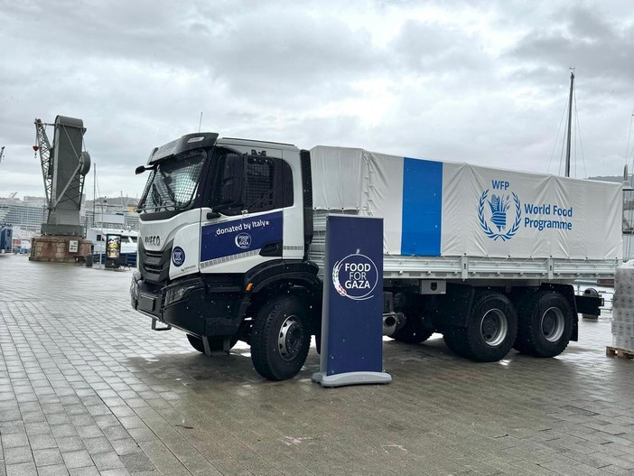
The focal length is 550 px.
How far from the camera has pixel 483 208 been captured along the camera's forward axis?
885 centimetres

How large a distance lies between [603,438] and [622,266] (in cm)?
606

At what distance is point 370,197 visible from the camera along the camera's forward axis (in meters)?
7.59

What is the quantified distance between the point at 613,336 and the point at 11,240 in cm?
6836

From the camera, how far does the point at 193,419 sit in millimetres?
5547

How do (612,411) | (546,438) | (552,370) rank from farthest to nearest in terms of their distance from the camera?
1. (552,370)
2. (612,411)
3. (546,438)

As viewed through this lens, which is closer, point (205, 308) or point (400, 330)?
point (205, 308)

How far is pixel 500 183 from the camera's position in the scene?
29.7ft

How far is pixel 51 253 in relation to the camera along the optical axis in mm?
38906

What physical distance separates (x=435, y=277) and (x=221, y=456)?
465cm

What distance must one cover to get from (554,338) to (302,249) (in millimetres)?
5366

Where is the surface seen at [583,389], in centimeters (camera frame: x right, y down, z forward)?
(363, 206, 751)

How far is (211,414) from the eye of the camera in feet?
18.9

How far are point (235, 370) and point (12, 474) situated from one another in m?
4.00

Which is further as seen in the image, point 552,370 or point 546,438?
point 552,370

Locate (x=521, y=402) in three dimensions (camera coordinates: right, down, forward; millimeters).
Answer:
(2486, 1998, 6711)

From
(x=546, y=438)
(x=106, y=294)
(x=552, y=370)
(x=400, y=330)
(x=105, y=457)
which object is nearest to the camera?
(x=105, y=457)

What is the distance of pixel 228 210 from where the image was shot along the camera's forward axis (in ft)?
22.9

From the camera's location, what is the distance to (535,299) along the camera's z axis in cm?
970

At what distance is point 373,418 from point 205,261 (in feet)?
9.08

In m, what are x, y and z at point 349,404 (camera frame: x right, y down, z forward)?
(0.37, 1.92, 6.38)

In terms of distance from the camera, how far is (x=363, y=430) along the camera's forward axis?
5.42 m

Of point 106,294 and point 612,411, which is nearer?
point 612,411
